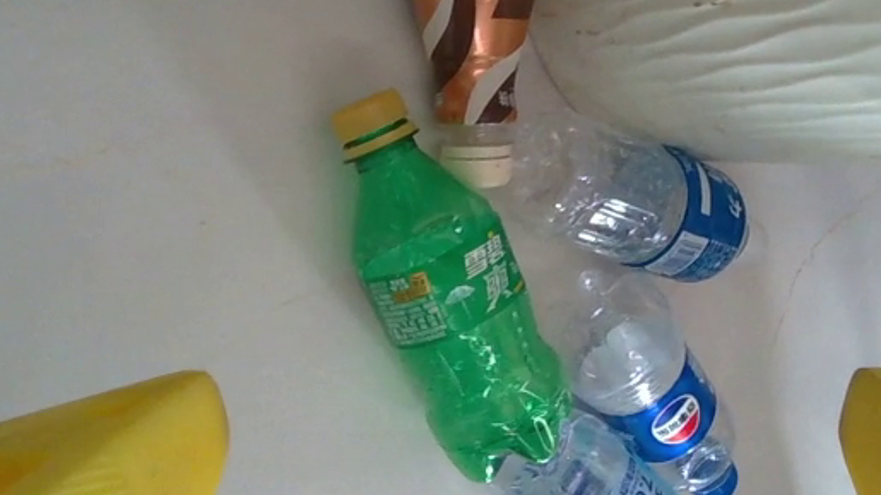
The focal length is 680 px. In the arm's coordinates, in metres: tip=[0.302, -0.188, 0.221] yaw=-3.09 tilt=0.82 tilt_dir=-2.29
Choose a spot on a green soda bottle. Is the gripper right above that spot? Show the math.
Green soda bottle: pixel (443, 310)
Where the gripper would land: (215, 295)
Gap right in the image ≈ 0.069 m
Gap up in the image ≈ -0.006 m
Image right, in the arm's axes = (cos(yaw), sin(yaw)) = (cos(-3.09), sin(-3.09)) = (-0.999, -0.052)
Image up, in the arm's axes = (-sin(yaw), cos(yaw)) = (0.052, -0.999)
Move = gap right × image right + gap up × image up = 0.069 × (-0.999, -0.052) + (-0.006) × (0.052, -0.999) = (-0.069, 0.002) m
New position = tip + move = (0.302, -0.188) + (-0.069, 0.002) = (0.233, -0.186) m
Length of the move = √((-0.069)² + 0.002²) = 0.069 m
Lined up (within 0.02 m)? 0.069 ≥ 0.02, so no
